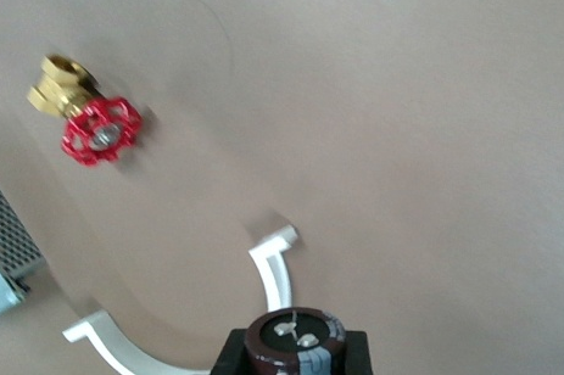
The red handwheel is approximately five centimetres in width.
Checking the brown electrolytic capacitor against the red handwheel, the one with less depth is the brown electrolytic capacitor.
